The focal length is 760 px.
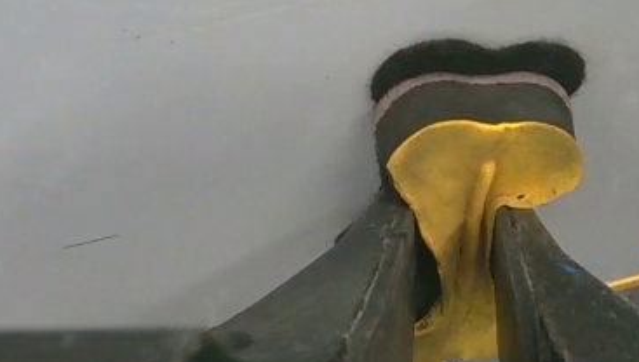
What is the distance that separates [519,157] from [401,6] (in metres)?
0.032

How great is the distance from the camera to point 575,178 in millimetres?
124

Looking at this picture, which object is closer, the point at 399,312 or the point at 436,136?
the point at 399,312

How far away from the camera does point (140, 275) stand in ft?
0.558

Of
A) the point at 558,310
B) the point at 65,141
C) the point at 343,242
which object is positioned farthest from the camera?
the point at 65,141

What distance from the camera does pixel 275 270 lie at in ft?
0.574

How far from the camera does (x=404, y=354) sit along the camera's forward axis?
0.105 m

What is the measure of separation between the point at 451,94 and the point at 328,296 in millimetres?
45

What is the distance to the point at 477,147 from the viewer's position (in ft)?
0.392

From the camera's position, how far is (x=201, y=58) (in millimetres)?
121

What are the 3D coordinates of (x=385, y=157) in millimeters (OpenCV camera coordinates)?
(11, -4, 124)

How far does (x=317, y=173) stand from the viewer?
0.149m

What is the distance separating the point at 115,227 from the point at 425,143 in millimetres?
67

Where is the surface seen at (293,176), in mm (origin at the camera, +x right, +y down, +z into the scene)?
(-4, -1, 149)

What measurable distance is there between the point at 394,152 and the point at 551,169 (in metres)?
0.027

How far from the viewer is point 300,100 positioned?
132mm

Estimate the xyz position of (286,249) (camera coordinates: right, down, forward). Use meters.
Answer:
(-0.006, 0.015, 0.169)

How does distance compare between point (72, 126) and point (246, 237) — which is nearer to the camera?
point (72, 126)

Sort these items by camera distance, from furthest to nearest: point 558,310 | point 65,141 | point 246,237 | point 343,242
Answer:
point 246,237
point 65,141
point 343,242
point 558,310

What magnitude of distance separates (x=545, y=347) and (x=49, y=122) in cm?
9.0

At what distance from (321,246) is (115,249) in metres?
0.041

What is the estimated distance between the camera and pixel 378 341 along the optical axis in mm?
77
